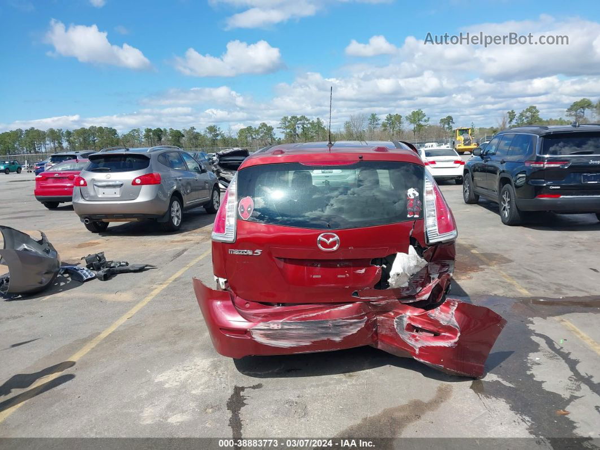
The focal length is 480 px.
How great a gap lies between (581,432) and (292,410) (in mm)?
1777

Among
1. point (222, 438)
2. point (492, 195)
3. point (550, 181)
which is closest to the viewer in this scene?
point (222, 438)

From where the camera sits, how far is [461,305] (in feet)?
11.8

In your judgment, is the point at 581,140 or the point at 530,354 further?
the point at 581,140

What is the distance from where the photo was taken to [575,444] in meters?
2.80

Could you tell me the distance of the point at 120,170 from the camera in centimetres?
972

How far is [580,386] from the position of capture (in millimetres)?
3438

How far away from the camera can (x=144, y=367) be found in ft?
13.1

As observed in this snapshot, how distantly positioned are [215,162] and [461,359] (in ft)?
58.8

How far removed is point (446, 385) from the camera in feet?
11.6

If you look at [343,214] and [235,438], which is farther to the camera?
[343,214]

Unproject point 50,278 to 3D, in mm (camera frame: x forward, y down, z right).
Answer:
(6266, 689, -3238)

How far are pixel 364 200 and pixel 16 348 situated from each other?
11.5 ft

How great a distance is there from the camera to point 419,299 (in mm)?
3637

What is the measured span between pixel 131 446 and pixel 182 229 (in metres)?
8.16

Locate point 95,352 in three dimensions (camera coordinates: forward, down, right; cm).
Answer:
(435, 114, -184)

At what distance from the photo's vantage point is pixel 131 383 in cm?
374

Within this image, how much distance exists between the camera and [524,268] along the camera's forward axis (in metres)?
6.61

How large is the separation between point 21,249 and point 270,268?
13.7ft

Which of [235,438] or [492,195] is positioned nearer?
[235,438]

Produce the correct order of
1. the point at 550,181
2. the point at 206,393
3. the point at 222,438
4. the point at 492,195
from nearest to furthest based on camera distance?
the point at 222,438, the point at 206,393, the point at 550,181, the point at 492,195

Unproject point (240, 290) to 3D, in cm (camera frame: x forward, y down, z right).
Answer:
(371, 50, -45)

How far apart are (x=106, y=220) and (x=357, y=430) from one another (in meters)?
8.14
